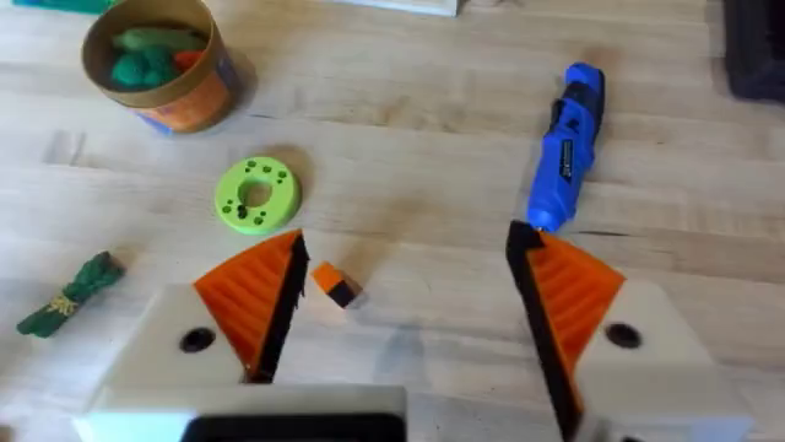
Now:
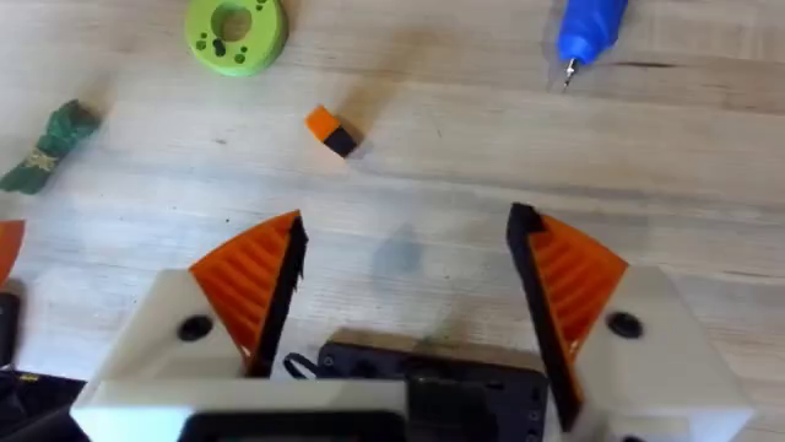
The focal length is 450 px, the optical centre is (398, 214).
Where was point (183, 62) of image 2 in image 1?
[209, 222]
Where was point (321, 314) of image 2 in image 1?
out of view
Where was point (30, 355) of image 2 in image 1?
out of view
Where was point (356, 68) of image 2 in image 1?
[357, 230]
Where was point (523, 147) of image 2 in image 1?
[503, 302]
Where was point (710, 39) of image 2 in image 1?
[653, 214]
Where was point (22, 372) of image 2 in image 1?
out of view
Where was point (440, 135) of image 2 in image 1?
[430, 290]
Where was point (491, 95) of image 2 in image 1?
[473, 255]
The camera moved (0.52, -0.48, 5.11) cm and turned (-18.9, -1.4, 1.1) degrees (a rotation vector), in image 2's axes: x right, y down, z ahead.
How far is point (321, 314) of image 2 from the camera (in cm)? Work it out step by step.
Match in image 1: out of view, so can't triangulate
Estimated depth ≈ 41.9 cm
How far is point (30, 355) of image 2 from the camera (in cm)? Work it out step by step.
Match in image 1: out of view, so can't triangulate
Estimated depth ≈ 43.4 cm
